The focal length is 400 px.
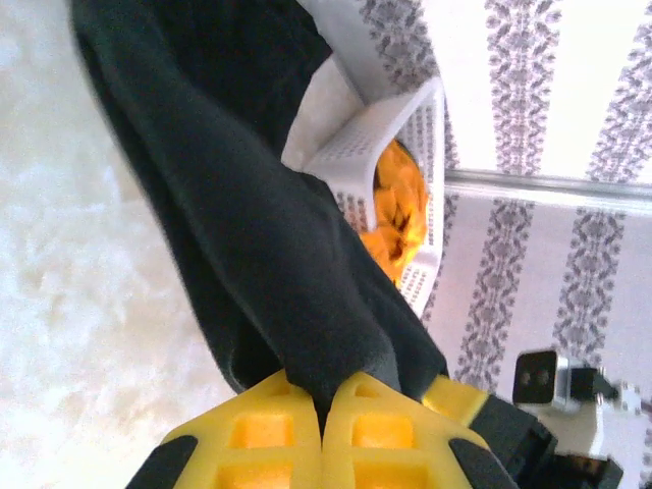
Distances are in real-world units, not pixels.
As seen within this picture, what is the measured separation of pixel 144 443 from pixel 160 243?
169 millimetres

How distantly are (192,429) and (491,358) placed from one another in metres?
0.699

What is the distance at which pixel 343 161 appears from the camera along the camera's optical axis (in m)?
0.416

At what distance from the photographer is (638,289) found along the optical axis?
61.1cm

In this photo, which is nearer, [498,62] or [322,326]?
[322,326]

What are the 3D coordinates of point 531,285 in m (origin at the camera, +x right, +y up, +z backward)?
(0.360, -0.064, -0.677)

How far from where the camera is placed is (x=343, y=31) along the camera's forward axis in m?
0.482

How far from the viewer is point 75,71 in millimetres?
234

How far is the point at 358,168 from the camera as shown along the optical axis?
38.9 centimetres

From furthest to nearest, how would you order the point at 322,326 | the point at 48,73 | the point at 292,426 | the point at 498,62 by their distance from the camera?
the point at 498,62
the point at 48,73
the point at 322,326
the point at 292,426

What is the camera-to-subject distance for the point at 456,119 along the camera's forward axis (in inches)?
23.59

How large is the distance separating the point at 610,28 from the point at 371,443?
1.566 ft

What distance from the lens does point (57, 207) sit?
23.9 centimetres

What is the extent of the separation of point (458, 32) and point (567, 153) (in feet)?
0.945

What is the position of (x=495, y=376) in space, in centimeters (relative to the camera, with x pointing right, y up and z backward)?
(29.3, -21.4, -66.2)

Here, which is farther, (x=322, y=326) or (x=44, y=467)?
(x=44, y=467)

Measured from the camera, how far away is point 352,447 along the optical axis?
2.42 inches

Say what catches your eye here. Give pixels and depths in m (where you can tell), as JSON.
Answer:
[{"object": "white lattice basket", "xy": [377, 132], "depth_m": 0.423}, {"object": "orange shirt", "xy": [397, 203], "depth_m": 0.469}, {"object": "black shirt", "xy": [234, 203]}]
